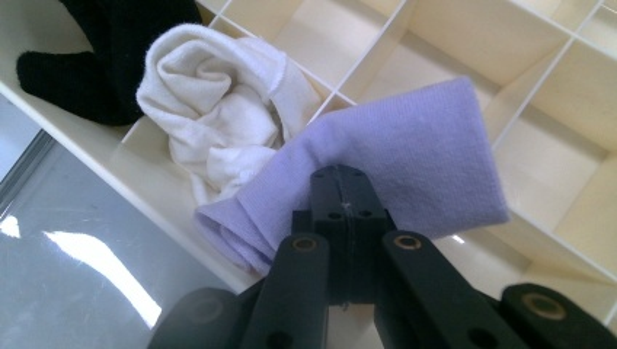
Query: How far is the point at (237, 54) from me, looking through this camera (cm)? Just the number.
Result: 10.1
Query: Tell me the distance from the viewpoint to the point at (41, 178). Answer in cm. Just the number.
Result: 18.0
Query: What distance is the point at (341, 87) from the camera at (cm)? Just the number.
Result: 11.6
